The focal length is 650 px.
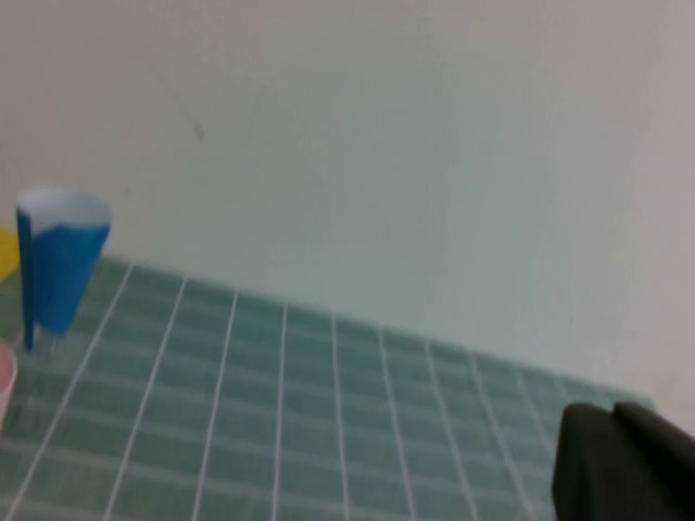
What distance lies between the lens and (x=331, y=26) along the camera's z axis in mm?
512

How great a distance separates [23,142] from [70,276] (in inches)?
5.89

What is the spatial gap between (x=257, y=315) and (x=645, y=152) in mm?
374

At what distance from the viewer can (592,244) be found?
0.628 metres

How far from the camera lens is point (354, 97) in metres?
0.543

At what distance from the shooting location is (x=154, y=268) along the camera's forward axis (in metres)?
0.607

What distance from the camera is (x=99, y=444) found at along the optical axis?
16.28 inches

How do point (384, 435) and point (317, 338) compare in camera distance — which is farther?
point (317, 338)

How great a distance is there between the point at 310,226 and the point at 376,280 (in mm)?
87

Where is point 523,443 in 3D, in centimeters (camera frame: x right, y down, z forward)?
(15.8, 14.9, 56.4)

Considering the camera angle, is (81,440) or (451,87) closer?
(81,440)

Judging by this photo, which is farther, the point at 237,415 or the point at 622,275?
the point at 622,275

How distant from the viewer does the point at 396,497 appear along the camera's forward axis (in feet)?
1.506

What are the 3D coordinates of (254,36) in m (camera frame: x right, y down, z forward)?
(-0.066, -0.182, 0.514)

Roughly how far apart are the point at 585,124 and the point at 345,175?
210 millimetres

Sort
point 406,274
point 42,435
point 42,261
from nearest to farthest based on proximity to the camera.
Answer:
point 42,435, point 42,261, point 406,274

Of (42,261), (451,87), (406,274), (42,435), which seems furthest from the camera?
(406,274)

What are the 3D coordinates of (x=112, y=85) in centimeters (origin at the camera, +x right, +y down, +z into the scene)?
(-18.1, -14.8, 52.8)

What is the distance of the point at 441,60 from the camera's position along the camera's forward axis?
0.534m

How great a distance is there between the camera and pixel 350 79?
0.535 m

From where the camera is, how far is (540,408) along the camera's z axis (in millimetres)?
619

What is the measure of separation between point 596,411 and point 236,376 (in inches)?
16.89

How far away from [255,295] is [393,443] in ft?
0.659
